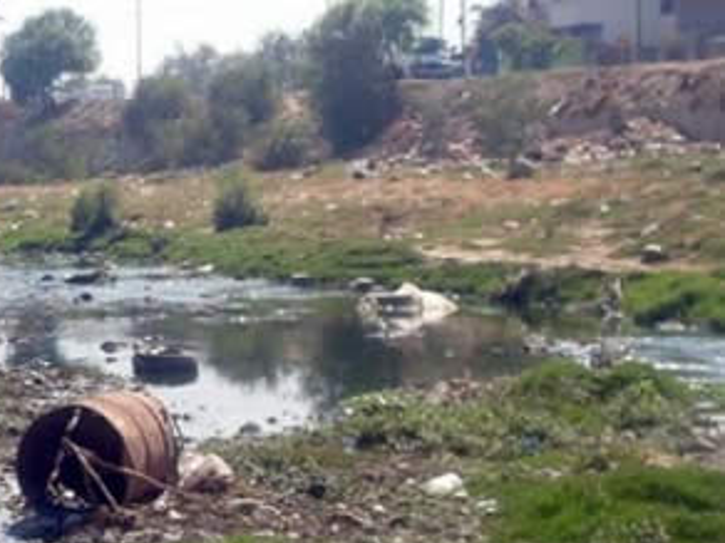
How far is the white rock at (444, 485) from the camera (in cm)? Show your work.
Opposite edges: (422, 486), (465, 487)
Actual size ~ 38.1 cm
Size in pixels = sqrt((465 - 422)**2 + (487 - 486)**2) = 43 px
Focal length ~ 2000 px
Depth = focal length * actual size / size in pixels = 2000 * 38.1 / 43 = 1772.1 cm
